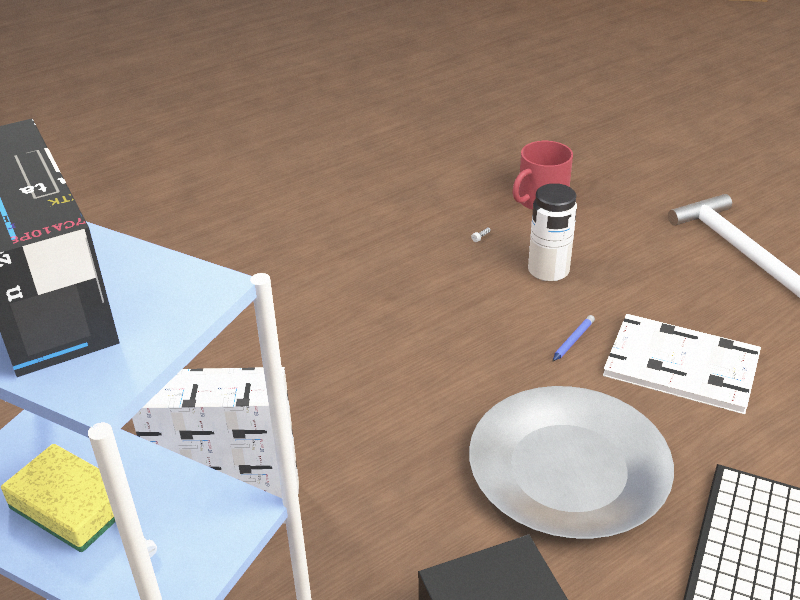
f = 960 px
Compare the spot at pixel (525,552) with the plate @ (571,462): which one is closer to the camera? The spot at pixel (525,552) is closer to the camera.
Compare the pen @ (573,337) with the spot at pixel (507,481): which one is closer to the camera? The spot at pixel (507,481) is closer to the camera.
Compare the jar @ (552,232) with the spot at pixel (530,513): which one is closer to the camera? The spot at pixel (530,513) is closer to the camera.
Compare the spot at pixel (369,23) with the hammer @ (735,237): which one is closer to the camera? The hammer @ (735,237) is closer to the camera.
Compare the spot at pixel (0,258) with the spot at pixel (208,363): which one is closer to the camera? The spot at pixel (0,258) is closer to the camera.
Could you estimate how far the spot at pixel (572,217) is from the camera? Roughly is fine. 1.4 m, roughly.
What distance is there between the pen @ (573,337) and the spot at pixel (530,513)? Roughly is fine. Best guess: 0.3 m.
